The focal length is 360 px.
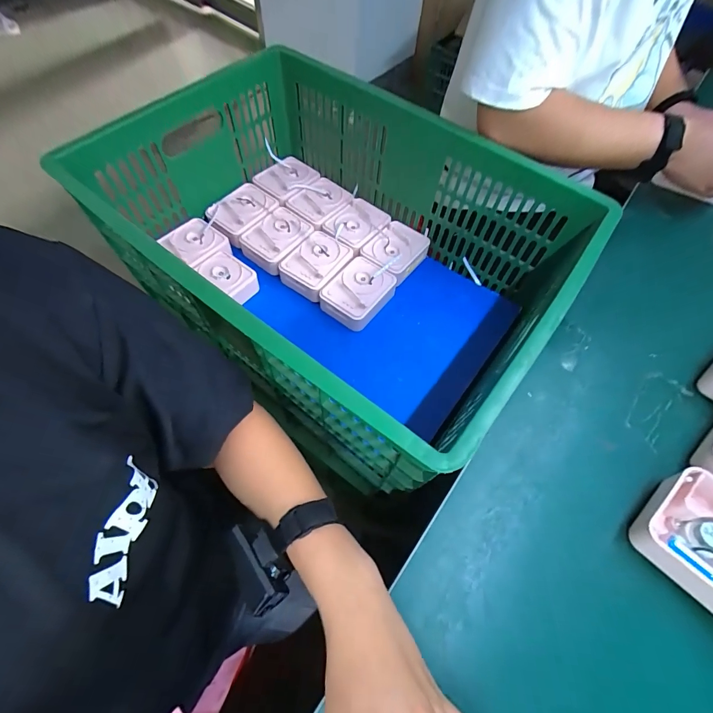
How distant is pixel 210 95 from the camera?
0.629 metres

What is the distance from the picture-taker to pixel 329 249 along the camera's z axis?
2.280 ft

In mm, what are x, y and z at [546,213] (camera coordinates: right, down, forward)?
(303, -227, 575)

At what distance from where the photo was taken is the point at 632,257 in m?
0.576

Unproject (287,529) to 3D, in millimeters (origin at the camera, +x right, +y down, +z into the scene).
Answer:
(-59, 149, 312)

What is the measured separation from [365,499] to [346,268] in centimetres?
43.8

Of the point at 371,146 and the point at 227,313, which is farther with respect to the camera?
the point at 371,146

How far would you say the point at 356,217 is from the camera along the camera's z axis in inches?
29.17

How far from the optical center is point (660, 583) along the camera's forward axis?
1.181 feet

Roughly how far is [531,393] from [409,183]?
54.8 cm

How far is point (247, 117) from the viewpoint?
687 mm

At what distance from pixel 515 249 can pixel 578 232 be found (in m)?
0.105

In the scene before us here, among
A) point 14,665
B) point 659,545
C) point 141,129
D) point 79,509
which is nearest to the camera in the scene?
point 14,665

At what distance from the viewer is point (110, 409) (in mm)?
231

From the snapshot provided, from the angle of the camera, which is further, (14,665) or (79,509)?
(79,509)

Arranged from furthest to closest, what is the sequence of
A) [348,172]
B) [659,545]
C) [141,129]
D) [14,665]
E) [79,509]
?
[348,172], [141,129], [659,545], [79,509], [14,665]

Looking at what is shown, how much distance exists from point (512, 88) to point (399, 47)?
6.098 feet

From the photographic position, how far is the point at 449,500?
1.238 ft

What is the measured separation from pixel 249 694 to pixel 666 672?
75.4 centimetres

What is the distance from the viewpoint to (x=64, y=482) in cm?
19.2

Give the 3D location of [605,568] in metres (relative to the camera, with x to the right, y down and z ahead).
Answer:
(0.256, 0.218, 0.372)

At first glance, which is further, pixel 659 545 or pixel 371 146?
pixel 371 146

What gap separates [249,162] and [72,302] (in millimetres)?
672
